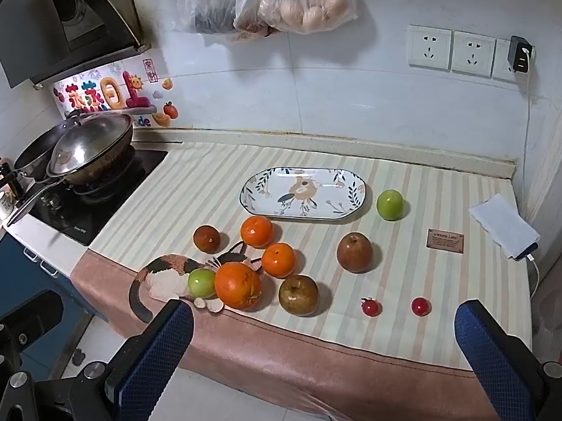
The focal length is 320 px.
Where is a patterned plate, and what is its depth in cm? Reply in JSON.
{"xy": [301, 193], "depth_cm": 70.3}
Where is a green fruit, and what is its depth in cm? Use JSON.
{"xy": [390, 202], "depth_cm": 60.4}
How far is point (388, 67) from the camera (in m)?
0.614
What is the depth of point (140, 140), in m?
1.003
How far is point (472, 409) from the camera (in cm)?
35.7
